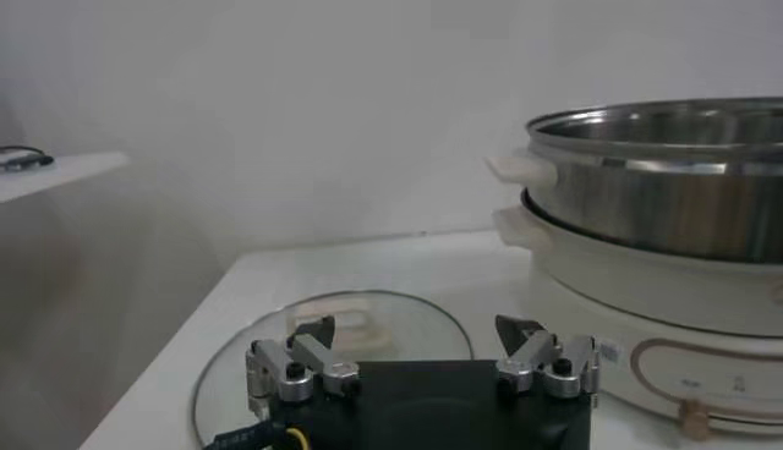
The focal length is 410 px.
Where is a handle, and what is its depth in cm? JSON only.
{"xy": [520, 231], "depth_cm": 36.3}
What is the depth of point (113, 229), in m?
0.721
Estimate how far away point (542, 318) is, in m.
0.388
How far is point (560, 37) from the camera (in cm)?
63.3
